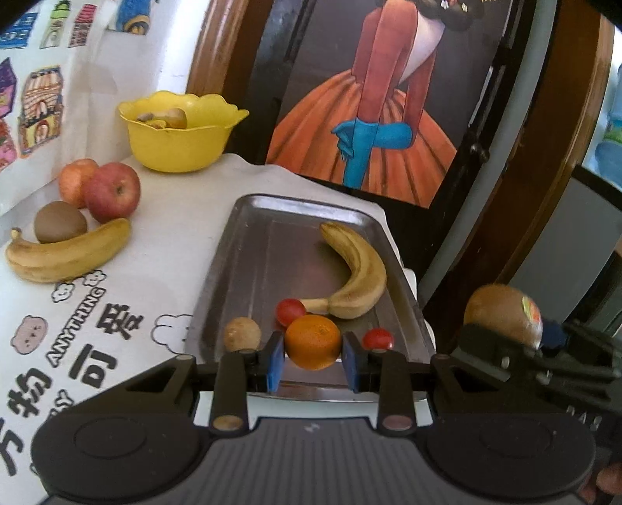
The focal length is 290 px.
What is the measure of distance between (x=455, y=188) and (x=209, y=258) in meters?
0.976

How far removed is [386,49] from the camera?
62.3cm

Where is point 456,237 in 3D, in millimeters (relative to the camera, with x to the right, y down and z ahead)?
(567, -129, 1029)

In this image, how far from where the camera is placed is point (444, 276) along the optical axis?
106.4 cm

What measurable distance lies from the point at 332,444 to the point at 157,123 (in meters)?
0.437

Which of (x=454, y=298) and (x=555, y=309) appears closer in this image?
(x=555, y=309)

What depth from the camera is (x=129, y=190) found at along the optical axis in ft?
0.882

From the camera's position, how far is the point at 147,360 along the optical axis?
0.575 feet

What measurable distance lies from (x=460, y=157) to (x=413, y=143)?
0.210 meters

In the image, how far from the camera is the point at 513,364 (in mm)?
115

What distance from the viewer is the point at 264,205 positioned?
0.401 meters

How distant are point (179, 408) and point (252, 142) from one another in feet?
2.664

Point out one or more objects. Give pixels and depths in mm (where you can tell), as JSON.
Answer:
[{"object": "kiwi", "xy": [60, 227]}, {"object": "yellow bowl", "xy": [181, 142], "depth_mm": 355}, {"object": "small brown fruit", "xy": [242, 334], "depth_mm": 195}, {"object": "banana", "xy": [358, 268], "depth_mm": 290}, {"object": "metal tray", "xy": [249, 249], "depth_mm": 315}]

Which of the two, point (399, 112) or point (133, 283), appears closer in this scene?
point (133, 283)

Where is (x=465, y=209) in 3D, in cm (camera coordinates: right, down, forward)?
(59.6, -23.9, 99.1)

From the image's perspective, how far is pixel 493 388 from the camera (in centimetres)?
6.6

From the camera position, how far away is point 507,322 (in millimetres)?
138

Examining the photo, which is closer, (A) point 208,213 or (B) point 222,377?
(B) point 222,377
